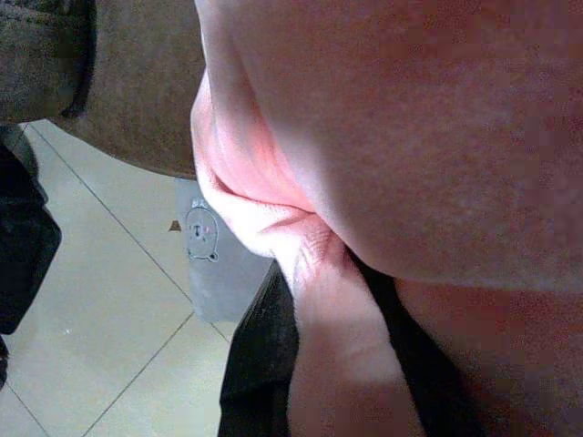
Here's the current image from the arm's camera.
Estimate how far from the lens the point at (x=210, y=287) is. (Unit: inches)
23.8 inches
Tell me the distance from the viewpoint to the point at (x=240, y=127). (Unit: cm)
7.1 centimeters
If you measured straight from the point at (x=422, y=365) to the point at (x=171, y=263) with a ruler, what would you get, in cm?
72.2 centimeters
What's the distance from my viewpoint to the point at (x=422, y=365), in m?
0.058 meters
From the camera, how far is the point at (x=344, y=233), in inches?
2.5 inches
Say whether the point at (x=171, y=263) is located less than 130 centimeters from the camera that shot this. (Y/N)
Y
